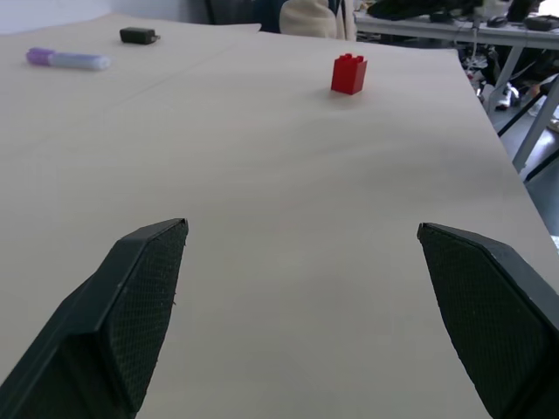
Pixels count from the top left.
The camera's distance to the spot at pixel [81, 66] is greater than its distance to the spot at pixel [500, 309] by 16.9 inches.
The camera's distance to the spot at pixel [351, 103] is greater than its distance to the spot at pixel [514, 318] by 14.4 inches.
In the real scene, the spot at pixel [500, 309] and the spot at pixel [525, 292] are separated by 0.2 inches, point to point.
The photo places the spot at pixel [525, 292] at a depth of 2.5 inches.
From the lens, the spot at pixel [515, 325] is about 2.5 inches away.
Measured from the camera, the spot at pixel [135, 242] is 2.9 inches away.
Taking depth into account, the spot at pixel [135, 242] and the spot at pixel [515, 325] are 3.0 inches apart.
